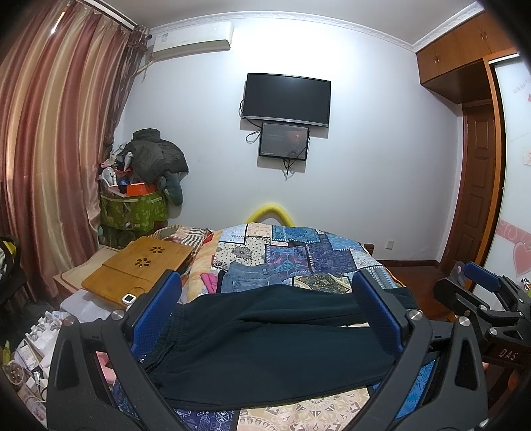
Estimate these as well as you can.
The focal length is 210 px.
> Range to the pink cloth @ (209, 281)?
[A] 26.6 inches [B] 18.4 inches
A
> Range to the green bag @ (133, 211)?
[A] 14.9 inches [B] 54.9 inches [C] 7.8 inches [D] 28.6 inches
B
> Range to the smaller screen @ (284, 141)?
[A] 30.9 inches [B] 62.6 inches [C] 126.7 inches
B
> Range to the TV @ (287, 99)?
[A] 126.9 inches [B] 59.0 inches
B
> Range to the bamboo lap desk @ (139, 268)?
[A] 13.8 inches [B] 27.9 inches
B
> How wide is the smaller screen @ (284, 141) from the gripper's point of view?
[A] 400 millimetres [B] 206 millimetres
A
